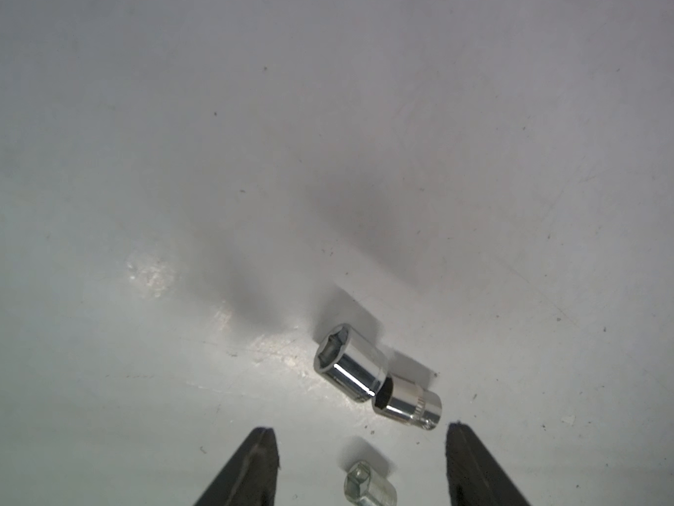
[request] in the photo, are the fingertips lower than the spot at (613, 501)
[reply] no
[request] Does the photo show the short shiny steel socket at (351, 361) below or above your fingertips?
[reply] above
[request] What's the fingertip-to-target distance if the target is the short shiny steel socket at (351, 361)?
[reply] 1.0 inches
